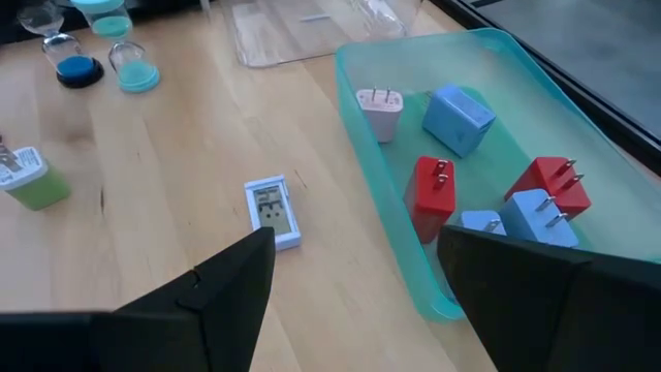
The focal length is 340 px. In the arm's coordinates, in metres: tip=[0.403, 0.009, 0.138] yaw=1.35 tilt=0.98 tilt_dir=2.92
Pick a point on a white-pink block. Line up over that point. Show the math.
White-pink block: at (381, 107)
Where the gripper would land: (343, 340)
Offset right in the image ≈ 0.036 m
Offset up in the image ≈ 0.187 m
Image right, in the arm's axes = (cos(yaw), sin(yaw)) = (cos(1.35), sin(1.35)) = (0.219, 0.976)
Image up, in the arm's axes = (-sin(yaw), cos(yaw)) = (-0.976, 0.219)
Move = offset right × image right + offset up × image up = 0.036 × (0.219, 0.976) + 0.187 × (-0.976, 0.219) = (-0.175, 0.076) m
New position = tip + move = (0.403, 0.009) + (-0.175, 0.076) = (0.228, 0.085) m
Length of the move = √((-0.175)² + 0.076²) = 0.191 m
Lined up before the move (within 0.02 m)? 0.191 ≥ 0.02, so no
